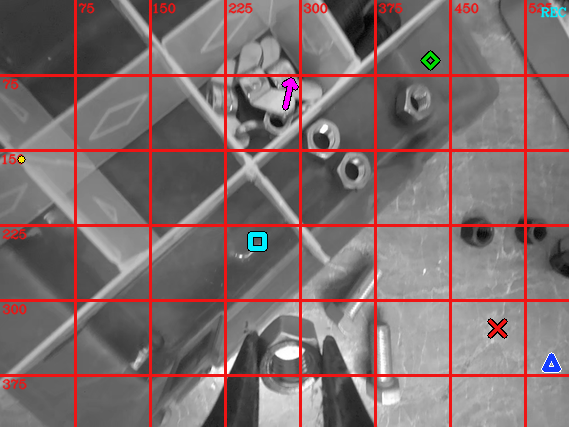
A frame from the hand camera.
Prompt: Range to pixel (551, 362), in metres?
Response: Approximately 0.222 m

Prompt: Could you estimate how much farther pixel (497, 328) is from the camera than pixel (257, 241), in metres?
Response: Approximately 0.037 m

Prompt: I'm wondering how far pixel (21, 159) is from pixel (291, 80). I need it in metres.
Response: Approximately 0.139 m

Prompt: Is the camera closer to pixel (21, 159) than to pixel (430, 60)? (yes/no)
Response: Yes

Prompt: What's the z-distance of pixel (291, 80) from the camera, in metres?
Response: Approximately 0.155 m

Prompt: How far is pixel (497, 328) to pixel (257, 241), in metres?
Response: Approximately 0.229 m

